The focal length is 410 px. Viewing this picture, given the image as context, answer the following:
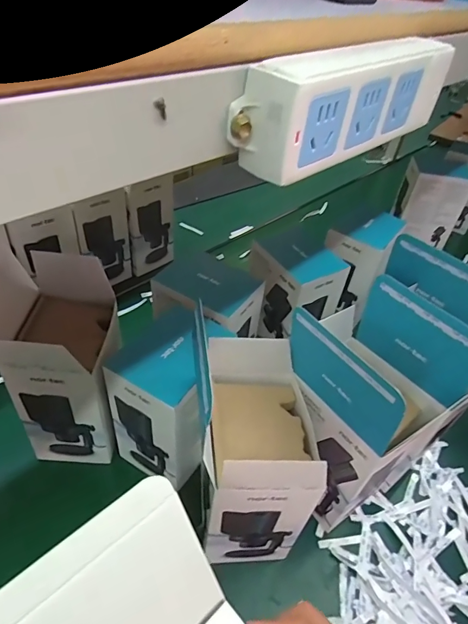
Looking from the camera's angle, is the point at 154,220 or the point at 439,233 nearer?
the point at 154,220

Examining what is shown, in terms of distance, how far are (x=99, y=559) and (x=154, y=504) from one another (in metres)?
0.049

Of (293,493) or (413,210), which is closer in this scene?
(293,493)

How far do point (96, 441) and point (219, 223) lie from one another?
2.374 ft

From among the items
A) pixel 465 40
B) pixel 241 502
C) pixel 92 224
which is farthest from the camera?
pixel 92 224

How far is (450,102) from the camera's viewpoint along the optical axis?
2.126 metres

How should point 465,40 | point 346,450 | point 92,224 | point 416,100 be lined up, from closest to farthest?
point 416,100 → point 465,40 → point 346,450 → point 92,224

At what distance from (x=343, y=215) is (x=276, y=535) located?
974 millimetres

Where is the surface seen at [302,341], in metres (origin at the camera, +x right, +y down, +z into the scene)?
(0.076, 0.033, 0.458)

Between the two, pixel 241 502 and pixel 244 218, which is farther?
pixel 244 218

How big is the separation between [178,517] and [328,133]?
11.32 inches

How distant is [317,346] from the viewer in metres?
0.430

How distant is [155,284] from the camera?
651 millimetres

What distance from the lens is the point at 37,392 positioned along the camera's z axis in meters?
0.529

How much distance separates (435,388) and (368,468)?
0.418 ft

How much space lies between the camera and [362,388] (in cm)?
39.7

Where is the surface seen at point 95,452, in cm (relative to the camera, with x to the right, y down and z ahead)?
(-21.4, 21.8, 63.3)

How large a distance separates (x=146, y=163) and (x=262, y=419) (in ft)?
1.248

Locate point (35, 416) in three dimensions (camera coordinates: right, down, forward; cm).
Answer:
(-27.9, 14.8, 57.5)

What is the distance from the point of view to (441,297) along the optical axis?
55.7cm

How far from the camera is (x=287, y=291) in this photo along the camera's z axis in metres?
0.709

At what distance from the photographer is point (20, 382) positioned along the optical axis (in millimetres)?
514

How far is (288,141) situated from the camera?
192 mm
